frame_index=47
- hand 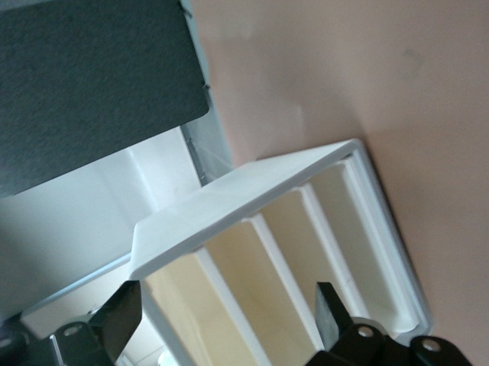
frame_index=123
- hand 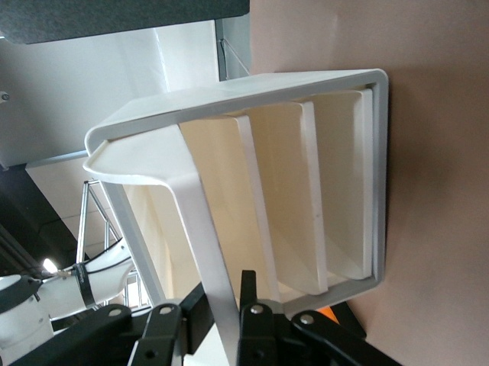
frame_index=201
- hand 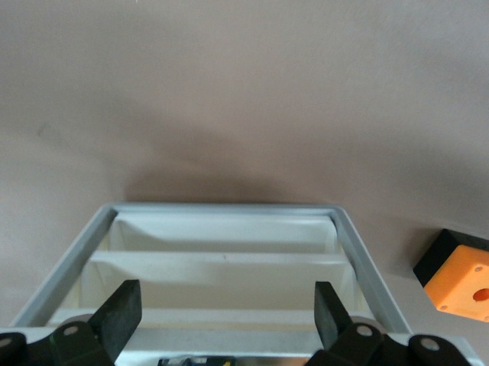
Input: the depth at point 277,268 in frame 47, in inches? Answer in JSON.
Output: {"estimate_in": 12.6}
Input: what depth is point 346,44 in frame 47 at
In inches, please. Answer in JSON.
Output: {"estimate_in": 12.3}
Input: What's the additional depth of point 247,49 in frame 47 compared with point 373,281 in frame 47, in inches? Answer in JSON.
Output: {"estimate_in": 2.5}
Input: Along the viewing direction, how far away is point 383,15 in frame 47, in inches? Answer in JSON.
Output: {"estimate_in": 10.3}
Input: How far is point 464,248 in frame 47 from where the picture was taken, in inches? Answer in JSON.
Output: {"estimate_in": 11.7}
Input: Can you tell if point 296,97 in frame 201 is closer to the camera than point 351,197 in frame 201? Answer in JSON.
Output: {"estimate": true}
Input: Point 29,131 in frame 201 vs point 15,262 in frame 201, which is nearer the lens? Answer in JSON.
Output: {"estimate": "point 29,131 in frame 201"}
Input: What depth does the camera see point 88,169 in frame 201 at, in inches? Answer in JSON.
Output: {"estimate_in": 13.5}
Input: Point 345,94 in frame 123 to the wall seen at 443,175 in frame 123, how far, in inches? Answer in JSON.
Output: {"estimate_in": 5.0}
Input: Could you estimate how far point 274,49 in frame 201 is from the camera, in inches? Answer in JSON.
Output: {"estimate_in": 10.9}
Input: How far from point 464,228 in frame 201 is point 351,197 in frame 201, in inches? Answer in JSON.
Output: {"estimate_in": 6.0}
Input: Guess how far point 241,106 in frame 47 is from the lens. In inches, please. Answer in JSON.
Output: {"estimate_in": 23.8}
